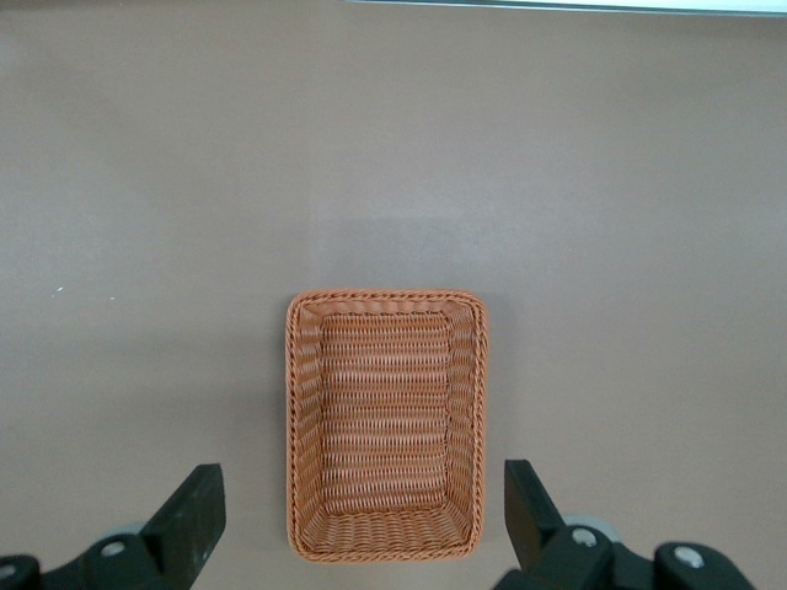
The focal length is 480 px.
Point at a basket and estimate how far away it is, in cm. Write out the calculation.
Location: (386, 365)
Edges: (386, 290), (386, 559)
Size in pixels = 559 - 290 = 269 px
Physical size ≈ 33.6 cm
Depth = focal length × physical size / size in pixels = 480 × 33.6 / 269 = 60.0 cm
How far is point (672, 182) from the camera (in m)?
0.643
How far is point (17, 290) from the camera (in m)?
0.610
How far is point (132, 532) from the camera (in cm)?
11.0
